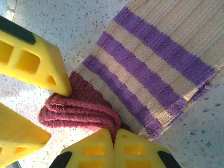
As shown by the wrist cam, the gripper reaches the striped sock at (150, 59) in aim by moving up.
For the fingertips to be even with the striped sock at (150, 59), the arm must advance 0.9 in.
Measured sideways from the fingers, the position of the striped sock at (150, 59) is 1.0 in to the right.
